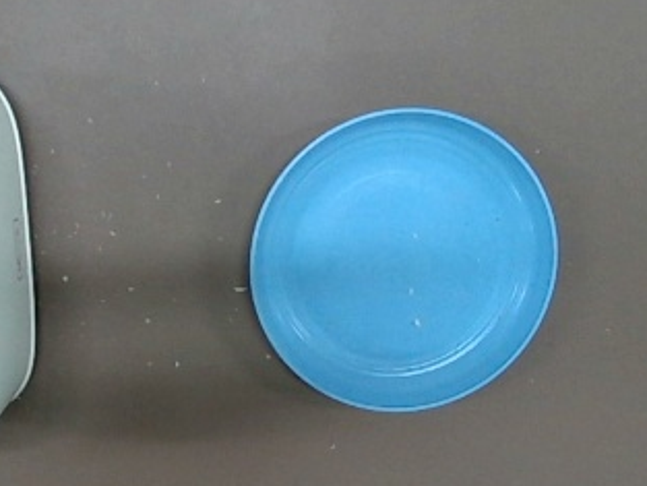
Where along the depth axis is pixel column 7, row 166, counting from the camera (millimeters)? ~454 millimeters.
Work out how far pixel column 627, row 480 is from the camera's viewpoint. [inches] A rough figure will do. ~24 inches.
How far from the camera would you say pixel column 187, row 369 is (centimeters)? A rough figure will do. ~54 centimeters.
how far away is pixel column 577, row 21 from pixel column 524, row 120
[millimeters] ~69 millimeters.
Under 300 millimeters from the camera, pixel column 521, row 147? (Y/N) N.
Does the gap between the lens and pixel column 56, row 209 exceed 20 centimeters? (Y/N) Y.
